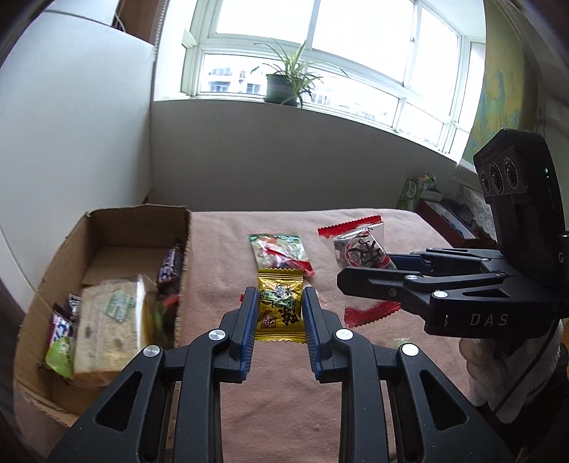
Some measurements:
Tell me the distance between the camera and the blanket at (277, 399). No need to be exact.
0.16 meters
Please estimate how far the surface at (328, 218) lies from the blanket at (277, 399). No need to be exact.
0.33 meters
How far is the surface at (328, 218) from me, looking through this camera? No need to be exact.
0.42 meters
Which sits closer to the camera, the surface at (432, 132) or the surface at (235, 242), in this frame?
The surface at (235, 242)
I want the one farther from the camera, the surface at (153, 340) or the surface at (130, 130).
The surface at (130, 130)
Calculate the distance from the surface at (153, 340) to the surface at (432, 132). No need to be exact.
2.43 meters
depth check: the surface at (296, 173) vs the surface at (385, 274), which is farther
The surface at (296, 173)
